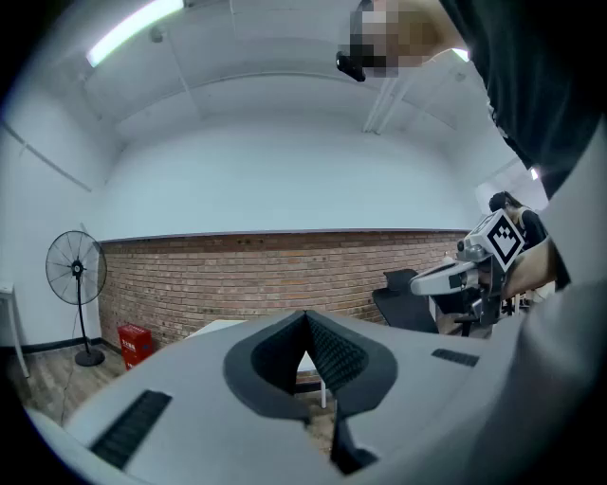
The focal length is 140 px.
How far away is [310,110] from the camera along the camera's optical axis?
144.0cm

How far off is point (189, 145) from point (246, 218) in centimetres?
126.3

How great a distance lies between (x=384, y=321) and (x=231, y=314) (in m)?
1.397

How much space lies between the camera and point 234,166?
1165 mm

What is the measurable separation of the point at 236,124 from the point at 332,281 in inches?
79.28

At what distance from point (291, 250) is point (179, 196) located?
1.187 m

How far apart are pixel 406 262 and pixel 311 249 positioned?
1033mm

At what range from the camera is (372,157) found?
1.380 metres

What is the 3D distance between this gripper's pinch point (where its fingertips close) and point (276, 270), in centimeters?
110.1

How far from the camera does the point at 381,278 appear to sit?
4.131ft

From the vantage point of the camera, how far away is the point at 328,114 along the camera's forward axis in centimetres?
146.2

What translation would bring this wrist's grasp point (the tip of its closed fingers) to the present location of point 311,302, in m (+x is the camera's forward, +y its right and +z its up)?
(1.030, 0.035, -0.461)

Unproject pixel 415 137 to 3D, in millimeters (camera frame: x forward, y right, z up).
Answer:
(1642, 1760, 1679)

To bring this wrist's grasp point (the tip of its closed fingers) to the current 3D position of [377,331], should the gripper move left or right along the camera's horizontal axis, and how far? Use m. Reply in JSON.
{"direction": "right", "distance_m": 0.032}

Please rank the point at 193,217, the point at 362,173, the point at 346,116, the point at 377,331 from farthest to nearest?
the point at 346,116 → the point at 362,173 → the point at 193,217 → the point at 377,331

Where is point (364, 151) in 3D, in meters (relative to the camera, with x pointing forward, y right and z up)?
(1.387, 0.660, 1.032)

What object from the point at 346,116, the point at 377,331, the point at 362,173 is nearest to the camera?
the point at 377,331

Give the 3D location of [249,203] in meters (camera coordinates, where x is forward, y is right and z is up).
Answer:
(1.109, -0.467, 0.320)

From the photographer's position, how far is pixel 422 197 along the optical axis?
4.470 ft

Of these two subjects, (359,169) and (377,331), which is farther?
(359,169)

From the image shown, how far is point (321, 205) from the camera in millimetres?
1180

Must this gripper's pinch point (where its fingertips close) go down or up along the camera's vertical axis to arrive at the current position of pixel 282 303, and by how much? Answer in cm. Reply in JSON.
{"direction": "down", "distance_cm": 45.9}

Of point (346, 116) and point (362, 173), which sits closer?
point (362, 173)

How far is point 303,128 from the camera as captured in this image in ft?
4.450

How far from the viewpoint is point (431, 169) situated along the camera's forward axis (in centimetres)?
152.0

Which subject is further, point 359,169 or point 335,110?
point 335,110

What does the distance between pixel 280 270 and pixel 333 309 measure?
1.864 feet
